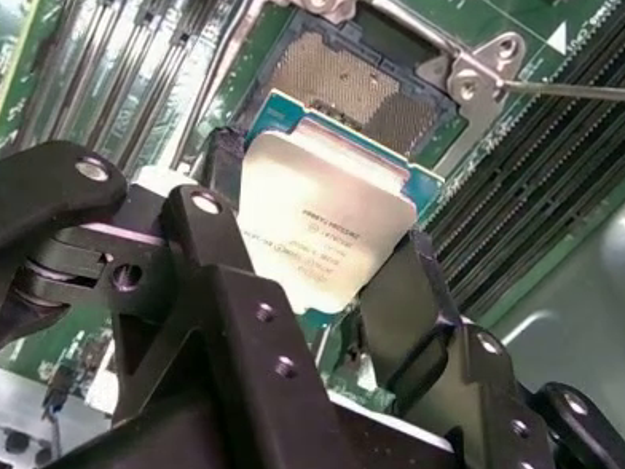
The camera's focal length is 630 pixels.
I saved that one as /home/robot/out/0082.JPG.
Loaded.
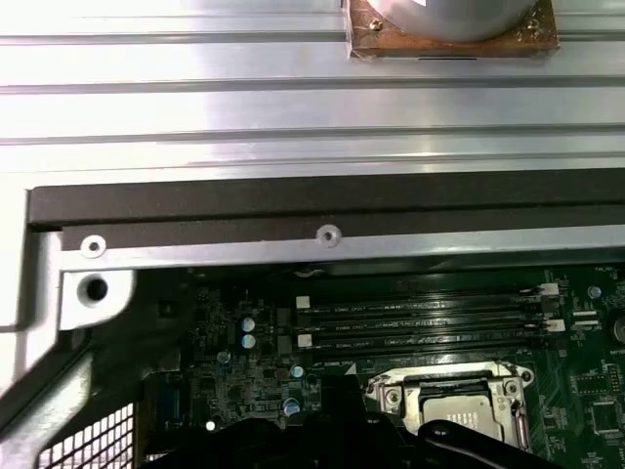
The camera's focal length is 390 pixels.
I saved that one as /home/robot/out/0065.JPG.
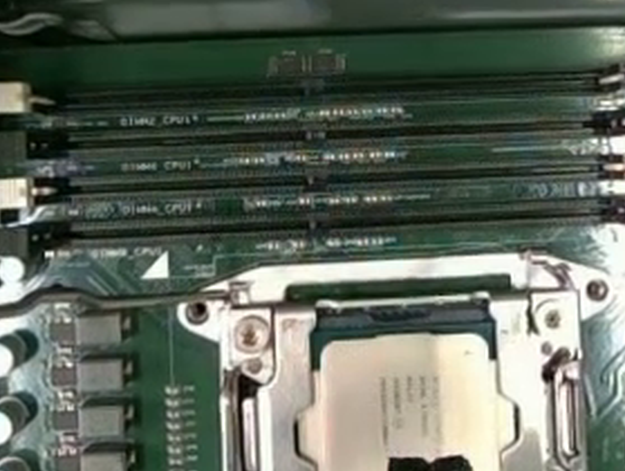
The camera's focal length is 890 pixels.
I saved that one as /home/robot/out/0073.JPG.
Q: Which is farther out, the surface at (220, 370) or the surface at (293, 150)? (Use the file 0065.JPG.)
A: surface at (293, 150)
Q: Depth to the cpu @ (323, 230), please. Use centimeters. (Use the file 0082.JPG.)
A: 15.2
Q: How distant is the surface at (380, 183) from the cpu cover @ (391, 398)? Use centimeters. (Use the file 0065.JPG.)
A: 16.7
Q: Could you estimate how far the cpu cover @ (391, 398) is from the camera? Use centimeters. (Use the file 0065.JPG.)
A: 21.5
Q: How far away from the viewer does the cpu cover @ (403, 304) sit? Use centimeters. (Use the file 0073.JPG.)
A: 20.8
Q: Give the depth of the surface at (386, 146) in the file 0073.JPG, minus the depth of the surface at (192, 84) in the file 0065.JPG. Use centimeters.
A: -6.9
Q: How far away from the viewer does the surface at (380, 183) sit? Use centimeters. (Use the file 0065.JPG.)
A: 8.5
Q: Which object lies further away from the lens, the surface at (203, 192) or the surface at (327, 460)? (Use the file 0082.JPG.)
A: surface at (203, 192)
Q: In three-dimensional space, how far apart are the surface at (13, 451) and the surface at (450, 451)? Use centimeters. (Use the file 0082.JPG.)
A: 24.5
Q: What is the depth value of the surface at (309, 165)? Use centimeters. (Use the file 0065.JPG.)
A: 27.1
